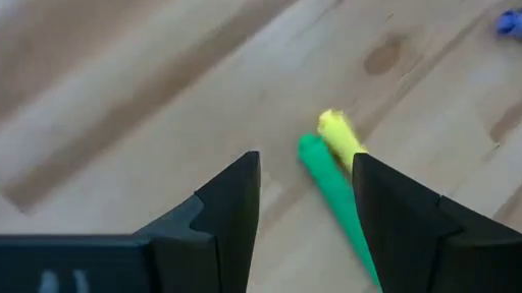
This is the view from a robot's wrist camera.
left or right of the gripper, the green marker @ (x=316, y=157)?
right
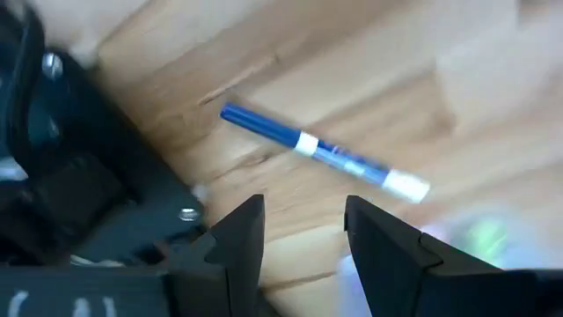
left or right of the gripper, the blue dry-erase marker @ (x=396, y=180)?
right
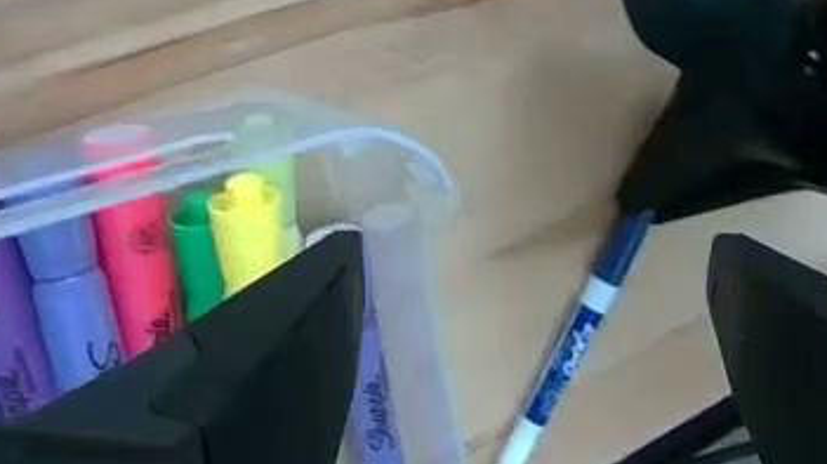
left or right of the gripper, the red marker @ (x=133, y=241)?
left
